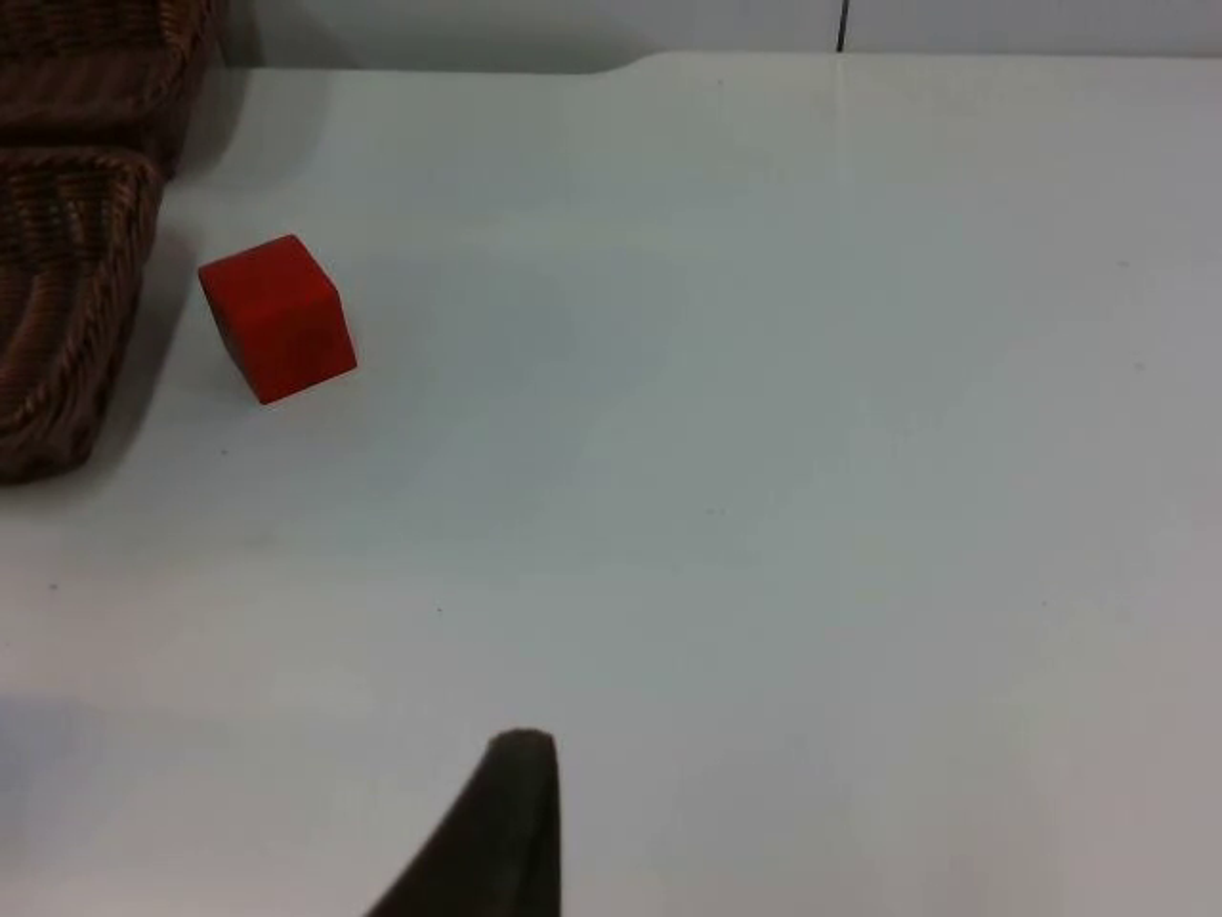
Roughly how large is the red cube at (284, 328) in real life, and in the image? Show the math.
Actual size ≈ 6.6 cm
Edge pixels: (253, 249), (308, 386)
Size in pixels = √((308 − 253)² + (386 − 249)²) = 148 px
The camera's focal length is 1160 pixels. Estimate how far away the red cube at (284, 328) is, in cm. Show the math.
Distance = focal length × actual size / size in pixels = 1160 × 6.6 / 148 = 51.7 cm
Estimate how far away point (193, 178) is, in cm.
66.2
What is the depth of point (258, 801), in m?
0.420
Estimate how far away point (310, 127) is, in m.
0.692
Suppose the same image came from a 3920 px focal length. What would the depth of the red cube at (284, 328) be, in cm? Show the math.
Distance = focal length × actual size / size in pixels = 3920 × 6.6 / 148 = 174.8 cm
